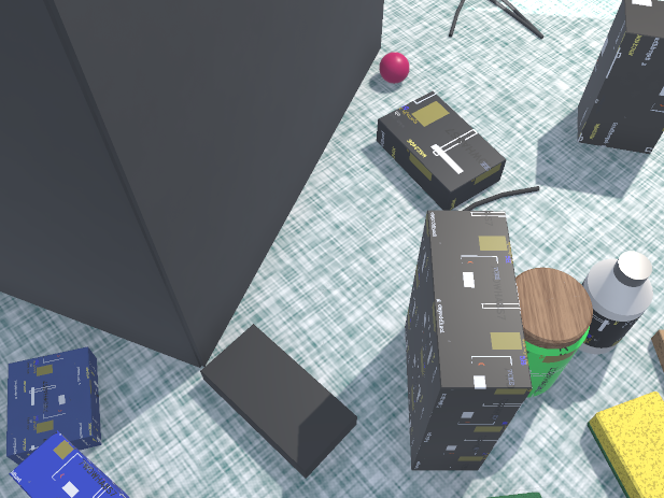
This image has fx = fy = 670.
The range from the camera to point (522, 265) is 28.6 in.
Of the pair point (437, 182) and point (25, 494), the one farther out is point (437, 182).
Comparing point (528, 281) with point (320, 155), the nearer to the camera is point (528, 281).
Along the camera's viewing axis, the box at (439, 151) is 30.1 in out.
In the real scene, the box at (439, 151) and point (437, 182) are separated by 1.7 in, point to point.
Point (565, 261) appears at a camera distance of 28.7 in.
